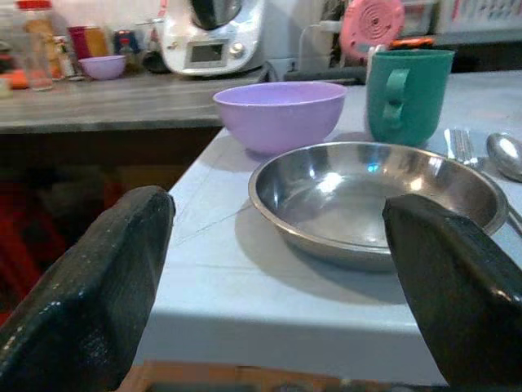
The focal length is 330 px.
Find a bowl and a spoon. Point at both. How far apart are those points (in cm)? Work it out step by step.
Bowl: pixel (278, 118), depth ≈ 30.7 cm
Spoon: pixel (504, 149), depth ≈ 29.5 cm
Gap in the image plane ≈ 20.3 cm
Depth gap = 30.7 - 29.5 = 1.2 cm
Straight-line distance = √(gap in the image plane² + depth gap²) = √(20.3² + 1.2²) = 20.3 cm
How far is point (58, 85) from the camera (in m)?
0.999
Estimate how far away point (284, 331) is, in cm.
17.4
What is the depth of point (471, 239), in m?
0.068
